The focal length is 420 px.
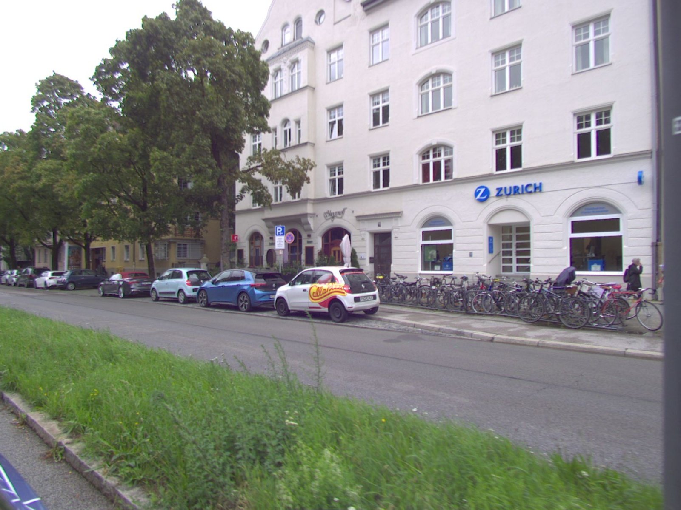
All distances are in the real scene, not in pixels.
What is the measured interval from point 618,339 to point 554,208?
1033 centimetres

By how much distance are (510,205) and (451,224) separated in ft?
9.70

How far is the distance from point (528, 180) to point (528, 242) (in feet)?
9.61

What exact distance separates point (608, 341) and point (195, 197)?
18335mm

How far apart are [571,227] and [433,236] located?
8.35 metres

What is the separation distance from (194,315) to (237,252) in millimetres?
17712

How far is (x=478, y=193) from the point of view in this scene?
19.6 meters

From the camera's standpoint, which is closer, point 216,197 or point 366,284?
point 366,284

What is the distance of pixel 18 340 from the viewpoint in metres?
6.51

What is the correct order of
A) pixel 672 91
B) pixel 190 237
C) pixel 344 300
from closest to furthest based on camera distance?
pixel 672 91, pixel 344 300, pixel 190 237

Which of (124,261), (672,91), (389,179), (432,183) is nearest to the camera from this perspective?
(672,91)

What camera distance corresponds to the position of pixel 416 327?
1112 cm

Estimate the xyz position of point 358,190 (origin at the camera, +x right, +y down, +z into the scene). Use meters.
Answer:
(1.05, -3.63, 24.45)

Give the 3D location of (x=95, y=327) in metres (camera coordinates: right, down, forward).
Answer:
(-6.28, 1.81, 10.77)

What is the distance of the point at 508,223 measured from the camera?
1938 centimetres

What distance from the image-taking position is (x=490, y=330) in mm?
10002

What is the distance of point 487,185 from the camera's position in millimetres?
19470

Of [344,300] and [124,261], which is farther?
[124,261]

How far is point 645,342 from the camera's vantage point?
8.16m

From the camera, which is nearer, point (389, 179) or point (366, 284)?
point (366, 284)

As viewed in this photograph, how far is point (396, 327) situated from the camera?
11.4 metres

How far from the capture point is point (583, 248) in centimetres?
2228

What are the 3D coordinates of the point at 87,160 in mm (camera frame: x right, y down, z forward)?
(-14409, -5278, 23968)
